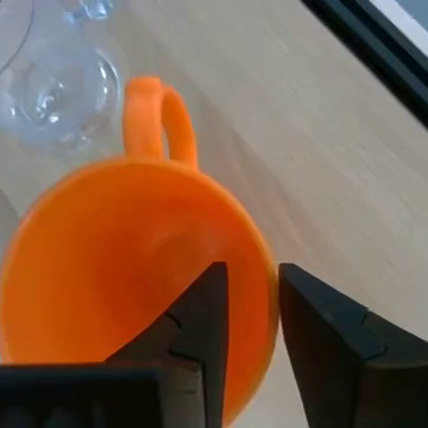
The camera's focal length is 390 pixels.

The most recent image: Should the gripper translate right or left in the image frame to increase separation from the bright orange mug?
Right

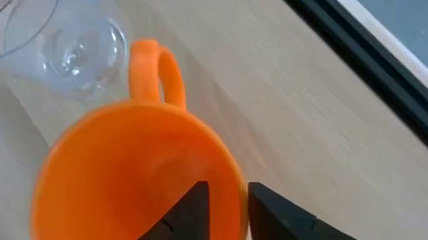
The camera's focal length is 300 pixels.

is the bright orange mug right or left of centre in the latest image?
Left

